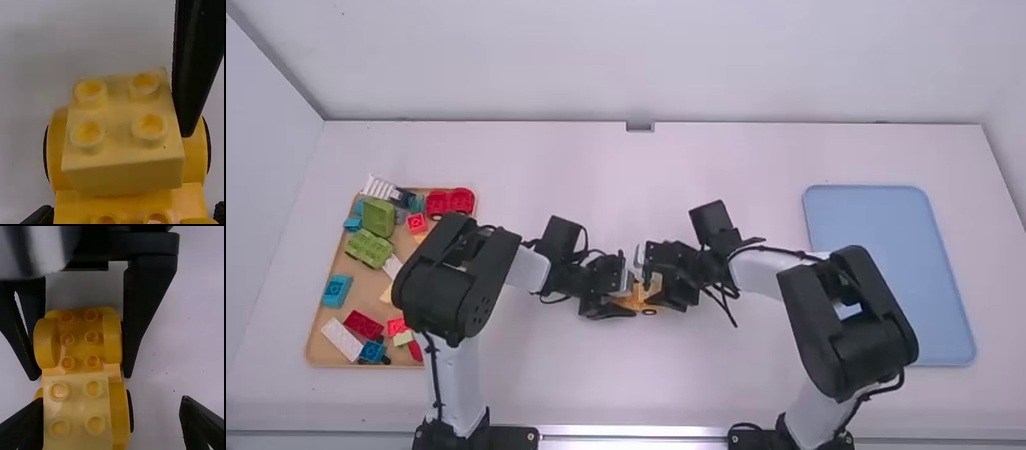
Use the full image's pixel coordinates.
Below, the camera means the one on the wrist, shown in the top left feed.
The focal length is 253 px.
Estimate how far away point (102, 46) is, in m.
0.155
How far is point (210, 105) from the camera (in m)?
0.132
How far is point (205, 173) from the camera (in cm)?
9.0
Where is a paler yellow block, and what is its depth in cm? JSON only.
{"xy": [122, 128], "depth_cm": 7.0}
